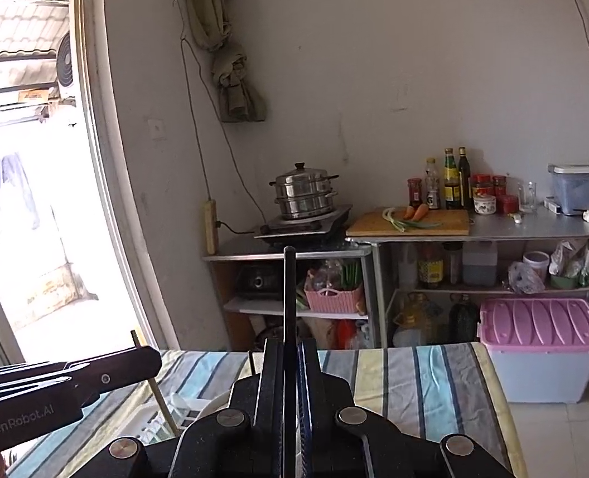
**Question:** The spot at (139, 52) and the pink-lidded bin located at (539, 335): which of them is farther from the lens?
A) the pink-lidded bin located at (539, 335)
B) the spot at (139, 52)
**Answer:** B

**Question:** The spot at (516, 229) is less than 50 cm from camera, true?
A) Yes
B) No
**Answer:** B

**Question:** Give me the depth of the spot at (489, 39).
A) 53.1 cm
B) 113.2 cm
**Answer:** B

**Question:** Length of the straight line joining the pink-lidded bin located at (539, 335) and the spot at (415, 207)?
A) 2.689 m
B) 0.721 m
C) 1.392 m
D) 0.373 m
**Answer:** B

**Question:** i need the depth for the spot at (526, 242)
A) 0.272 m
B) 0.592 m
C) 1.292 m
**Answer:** C

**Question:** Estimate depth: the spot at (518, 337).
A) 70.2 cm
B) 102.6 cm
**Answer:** B

